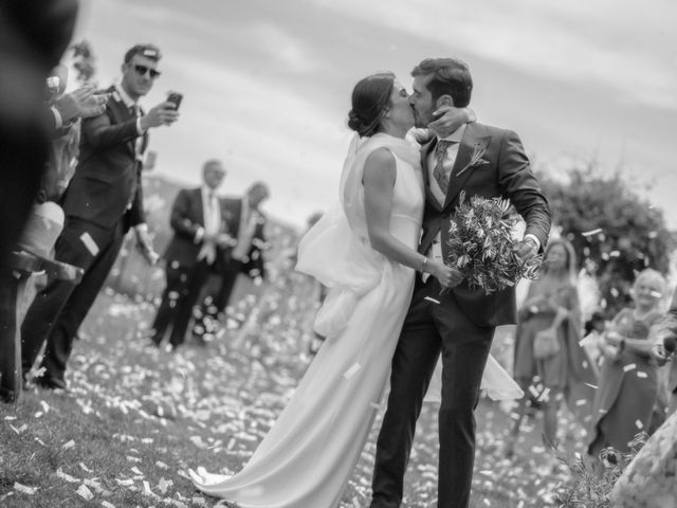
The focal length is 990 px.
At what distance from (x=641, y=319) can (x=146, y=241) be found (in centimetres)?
377

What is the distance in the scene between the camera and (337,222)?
201 inches

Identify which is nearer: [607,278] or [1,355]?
[1,355]

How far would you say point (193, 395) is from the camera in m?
8.77

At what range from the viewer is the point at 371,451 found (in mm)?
8016

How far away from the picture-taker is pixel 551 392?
9.32 meters

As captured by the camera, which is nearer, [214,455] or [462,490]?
[462,490]

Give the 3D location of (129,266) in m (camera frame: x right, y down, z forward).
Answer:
(-4.08, 0.24, 19.28)

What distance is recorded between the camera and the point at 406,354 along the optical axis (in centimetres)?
483

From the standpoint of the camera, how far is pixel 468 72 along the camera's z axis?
4859 mm

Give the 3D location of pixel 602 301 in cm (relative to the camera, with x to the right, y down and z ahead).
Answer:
(343, 61, 1283)

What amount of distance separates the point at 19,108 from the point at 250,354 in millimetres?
12395

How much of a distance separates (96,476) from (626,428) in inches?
168

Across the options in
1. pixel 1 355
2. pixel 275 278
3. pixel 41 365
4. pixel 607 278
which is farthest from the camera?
pixel 275 278

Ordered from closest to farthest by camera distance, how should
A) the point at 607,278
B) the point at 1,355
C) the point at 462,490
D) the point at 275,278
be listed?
the point at 462,490
the point at 1,355
the point at 607,278
the point at 275,278

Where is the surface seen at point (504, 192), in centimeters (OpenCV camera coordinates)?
(79, -30, 472)

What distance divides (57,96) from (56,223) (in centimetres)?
75

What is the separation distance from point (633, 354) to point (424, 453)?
212cm

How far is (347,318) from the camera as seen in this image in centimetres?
489

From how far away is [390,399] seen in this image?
485 cm

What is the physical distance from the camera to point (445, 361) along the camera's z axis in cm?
460

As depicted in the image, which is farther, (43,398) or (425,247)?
(43,398)

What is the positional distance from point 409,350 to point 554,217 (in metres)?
9.07
